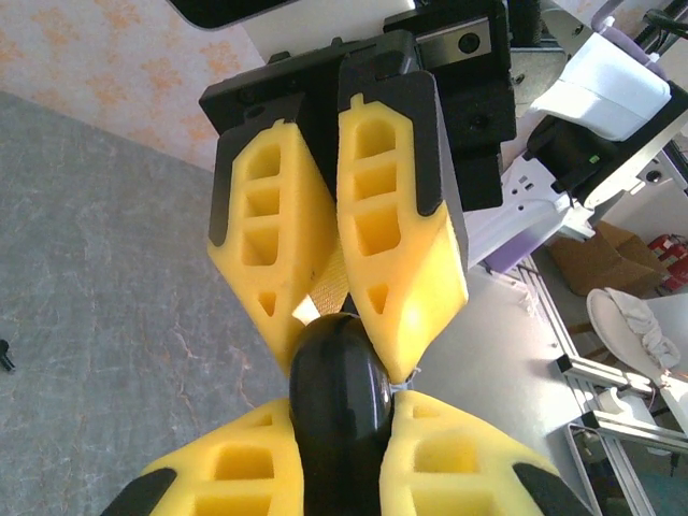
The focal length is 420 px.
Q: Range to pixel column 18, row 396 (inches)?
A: 14.6 inches.
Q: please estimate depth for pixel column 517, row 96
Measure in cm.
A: 22.2 centimetres.
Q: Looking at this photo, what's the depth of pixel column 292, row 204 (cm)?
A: 10.5 centimetres.
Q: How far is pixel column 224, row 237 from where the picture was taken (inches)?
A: 4.3 inches.
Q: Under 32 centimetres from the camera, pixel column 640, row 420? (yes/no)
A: No.
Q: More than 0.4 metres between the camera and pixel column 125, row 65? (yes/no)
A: Yes.
